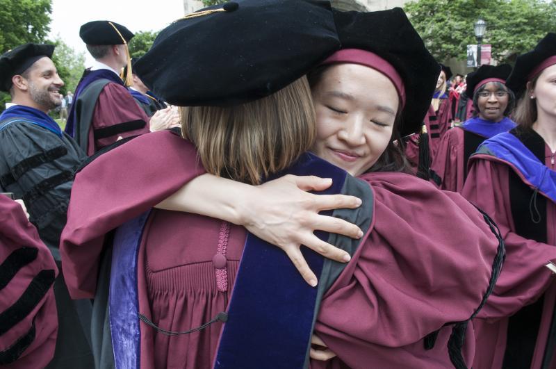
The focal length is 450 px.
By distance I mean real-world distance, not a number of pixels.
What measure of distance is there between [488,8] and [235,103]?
1156 inches

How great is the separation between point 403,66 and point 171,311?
0.95 metres

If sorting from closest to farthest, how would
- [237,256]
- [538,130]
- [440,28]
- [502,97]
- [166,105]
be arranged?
1. [237,256]
2. [538,130]
3. [502,97]
4. [166,105]
5. [440,28]

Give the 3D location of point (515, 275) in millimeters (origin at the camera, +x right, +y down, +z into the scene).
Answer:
(1406, 539, 2645)

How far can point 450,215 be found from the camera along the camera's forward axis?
1141 millimetres

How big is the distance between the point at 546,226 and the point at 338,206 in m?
2.15

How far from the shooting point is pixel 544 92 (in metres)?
2.87

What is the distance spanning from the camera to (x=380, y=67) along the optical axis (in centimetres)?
129

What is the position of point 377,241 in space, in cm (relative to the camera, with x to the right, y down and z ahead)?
(25, 14, 113)

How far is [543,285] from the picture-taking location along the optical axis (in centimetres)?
259

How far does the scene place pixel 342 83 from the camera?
1277mm

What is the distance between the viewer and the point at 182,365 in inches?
46.1

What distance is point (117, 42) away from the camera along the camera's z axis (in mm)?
4906

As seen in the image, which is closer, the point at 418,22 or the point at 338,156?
the point at 338,156

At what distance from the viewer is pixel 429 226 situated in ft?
3.75

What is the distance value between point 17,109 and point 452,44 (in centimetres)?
2563

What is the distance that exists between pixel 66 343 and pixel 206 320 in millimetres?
2847

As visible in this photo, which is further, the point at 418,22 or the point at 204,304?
the point at 418,22

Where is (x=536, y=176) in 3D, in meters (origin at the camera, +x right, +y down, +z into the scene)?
(1.57, -0.05, 2.71)

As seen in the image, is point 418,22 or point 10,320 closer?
point 10,320

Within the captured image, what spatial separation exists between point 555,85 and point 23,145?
12.8 ft

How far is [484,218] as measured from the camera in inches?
53.0

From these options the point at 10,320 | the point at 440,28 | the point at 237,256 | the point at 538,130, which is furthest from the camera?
the point at 440,28
